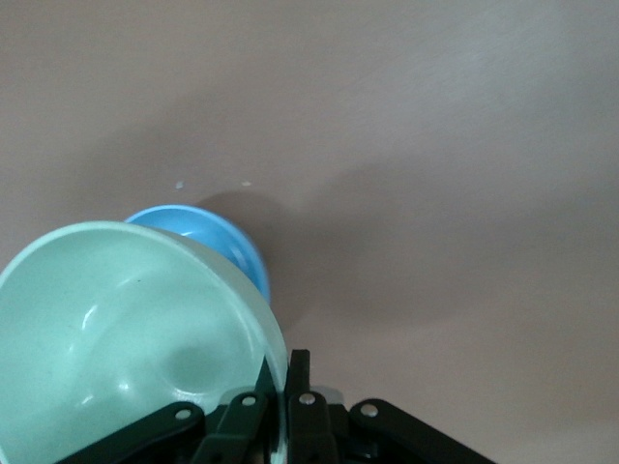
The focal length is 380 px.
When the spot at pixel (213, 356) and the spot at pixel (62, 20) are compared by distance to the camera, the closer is the spot at pixel (213, 356).
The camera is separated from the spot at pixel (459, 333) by 30.0 centimeters.
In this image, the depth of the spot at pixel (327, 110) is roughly 28.1 centimeters.
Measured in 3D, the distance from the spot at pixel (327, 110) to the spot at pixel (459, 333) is 20.4 centimeters.
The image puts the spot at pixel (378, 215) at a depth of 29.1 centimeters.
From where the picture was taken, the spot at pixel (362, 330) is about 31.0 centimeters away.
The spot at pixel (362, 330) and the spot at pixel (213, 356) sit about 15.2 centimeters from each other.
